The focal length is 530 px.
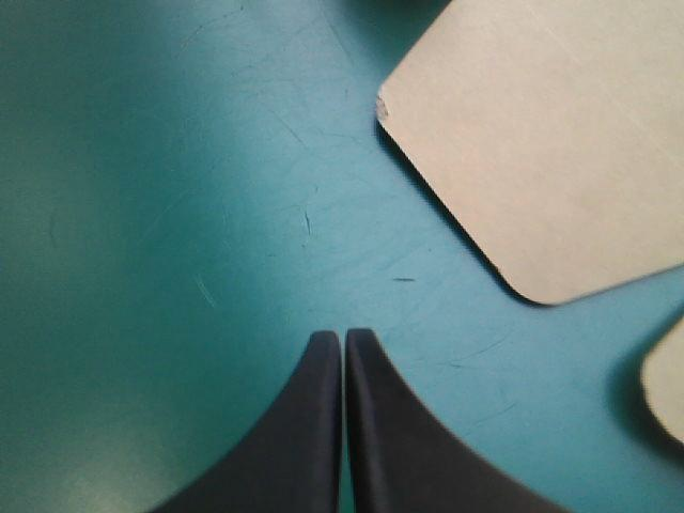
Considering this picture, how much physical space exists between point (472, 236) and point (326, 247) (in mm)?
60

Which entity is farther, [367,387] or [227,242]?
[227,242]

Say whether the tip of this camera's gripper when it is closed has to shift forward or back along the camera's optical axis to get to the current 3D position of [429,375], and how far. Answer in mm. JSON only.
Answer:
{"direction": "forward", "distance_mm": 81}

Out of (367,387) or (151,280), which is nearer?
(367,387)

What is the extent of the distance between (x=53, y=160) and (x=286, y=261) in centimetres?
10.9

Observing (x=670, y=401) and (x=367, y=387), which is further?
(x=670, y=401)

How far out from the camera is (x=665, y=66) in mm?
239

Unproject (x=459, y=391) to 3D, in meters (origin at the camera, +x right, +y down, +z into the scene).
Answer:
(0.045, 0.061, 0.199)

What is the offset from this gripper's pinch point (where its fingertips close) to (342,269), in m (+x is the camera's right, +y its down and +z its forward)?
(0.000, -0.015, 0.093)

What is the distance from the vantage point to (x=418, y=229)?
0.217 meters

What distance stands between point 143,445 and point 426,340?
4.39 inches

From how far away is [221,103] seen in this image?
234 mm

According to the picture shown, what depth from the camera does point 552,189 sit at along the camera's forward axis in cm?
22.2

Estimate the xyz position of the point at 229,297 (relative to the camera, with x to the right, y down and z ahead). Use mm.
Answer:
(-43, 27, 209)

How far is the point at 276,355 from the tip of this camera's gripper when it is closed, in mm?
88

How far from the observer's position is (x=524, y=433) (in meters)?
0.195

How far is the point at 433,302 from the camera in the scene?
209 millimetres

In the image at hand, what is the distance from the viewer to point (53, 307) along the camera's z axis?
20.9cm

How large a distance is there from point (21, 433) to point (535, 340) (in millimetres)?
195

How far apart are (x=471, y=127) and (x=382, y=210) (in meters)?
0.055

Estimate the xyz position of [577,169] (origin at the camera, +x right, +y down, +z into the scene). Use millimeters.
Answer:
(101, -26, 225)

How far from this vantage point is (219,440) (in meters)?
0.194

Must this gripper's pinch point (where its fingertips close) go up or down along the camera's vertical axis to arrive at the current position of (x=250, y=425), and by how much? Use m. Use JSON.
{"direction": "down", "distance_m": 0.041}

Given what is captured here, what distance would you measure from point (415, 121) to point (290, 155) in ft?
0.186

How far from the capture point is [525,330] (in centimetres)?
20.6
